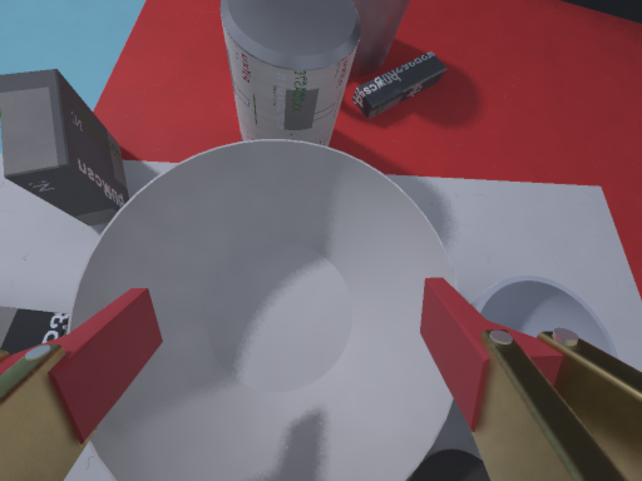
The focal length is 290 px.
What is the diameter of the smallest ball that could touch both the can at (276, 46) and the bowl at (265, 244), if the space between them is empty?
Approx. 0.018 metres
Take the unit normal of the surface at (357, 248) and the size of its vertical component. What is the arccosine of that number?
Approx. 57 degrees
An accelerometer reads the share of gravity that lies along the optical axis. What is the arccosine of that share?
Approx. 20 degrees
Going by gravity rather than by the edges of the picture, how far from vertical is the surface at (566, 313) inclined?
Approx. 20 degrees
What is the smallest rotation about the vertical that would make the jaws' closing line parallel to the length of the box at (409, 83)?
Approx. 34 degrees
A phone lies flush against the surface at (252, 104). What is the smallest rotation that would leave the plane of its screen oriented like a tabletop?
Approx. 90 degrees
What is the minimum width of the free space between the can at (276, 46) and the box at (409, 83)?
Approx. 0.043 metres
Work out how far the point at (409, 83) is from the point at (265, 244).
Approx. 0.205 metres
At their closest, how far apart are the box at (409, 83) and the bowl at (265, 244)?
Approx. 0.115 metres
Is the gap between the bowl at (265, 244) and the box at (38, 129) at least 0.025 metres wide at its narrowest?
Yes
